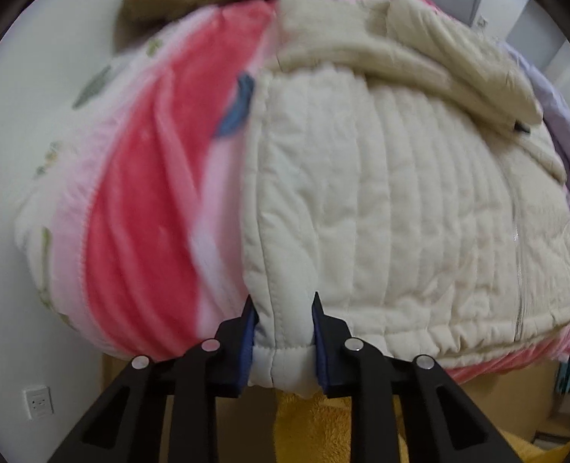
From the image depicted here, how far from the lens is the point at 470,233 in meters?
0.144

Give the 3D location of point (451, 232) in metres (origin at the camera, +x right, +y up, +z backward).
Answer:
(0.123, 0.001, -0.142)

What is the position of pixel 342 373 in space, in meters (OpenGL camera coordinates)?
(0.019, -0.046, -0.065)

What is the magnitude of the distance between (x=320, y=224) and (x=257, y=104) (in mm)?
92

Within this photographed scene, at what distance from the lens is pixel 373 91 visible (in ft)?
0.584

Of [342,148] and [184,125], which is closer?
[342,148]

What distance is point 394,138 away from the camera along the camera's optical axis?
155 millimetres

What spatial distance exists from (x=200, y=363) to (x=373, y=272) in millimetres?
109

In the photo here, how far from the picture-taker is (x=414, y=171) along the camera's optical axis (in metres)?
0.148

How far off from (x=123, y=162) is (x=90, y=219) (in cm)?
6.3

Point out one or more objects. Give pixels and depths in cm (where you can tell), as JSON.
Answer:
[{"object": "pink blanket-covered bed", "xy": [144, 233], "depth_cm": 15.9}, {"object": "wall socket", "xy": [39, 403]}, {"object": "cream quilted jacket", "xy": [384, 218], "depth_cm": 14.1}]

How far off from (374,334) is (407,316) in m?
0.028

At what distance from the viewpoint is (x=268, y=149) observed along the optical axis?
0.129m

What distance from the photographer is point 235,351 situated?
0.245 feet

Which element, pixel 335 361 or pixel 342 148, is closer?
pixel 335 361

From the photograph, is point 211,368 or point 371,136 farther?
point 371,136

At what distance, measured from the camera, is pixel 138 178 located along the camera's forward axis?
173mm

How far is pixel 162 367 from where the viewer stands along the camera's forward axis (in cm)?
6.4
